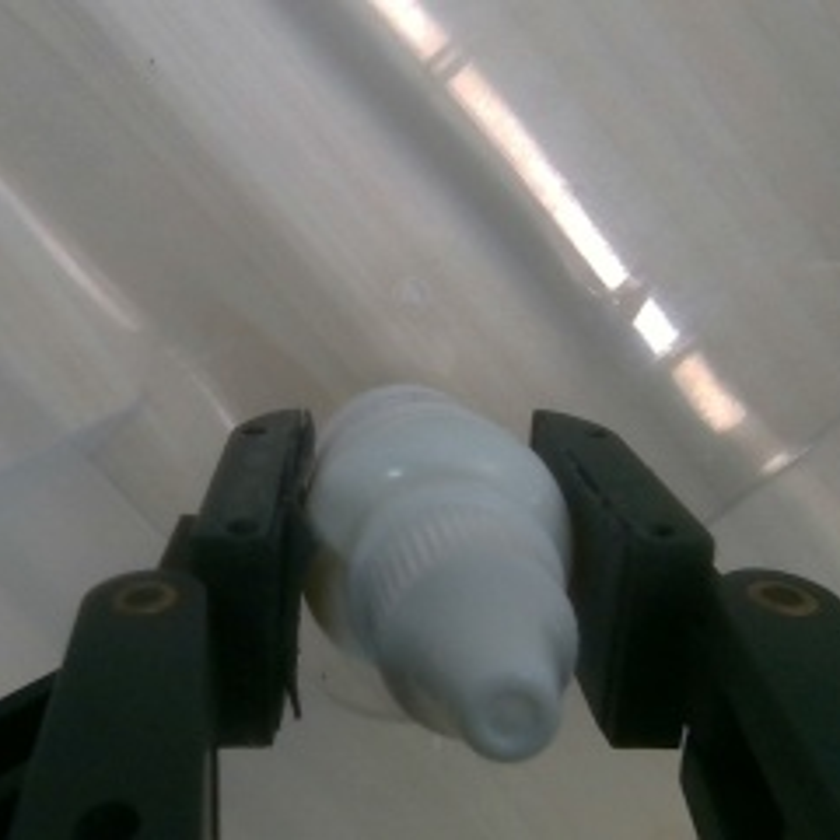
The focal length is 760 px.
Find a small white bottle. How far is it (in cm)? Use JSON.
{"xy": [435, 593], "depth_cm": 6.9}
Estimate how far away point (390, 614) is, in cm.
7.1
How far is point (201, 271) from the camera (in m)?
0.14
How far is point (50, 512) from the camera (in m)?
0.16
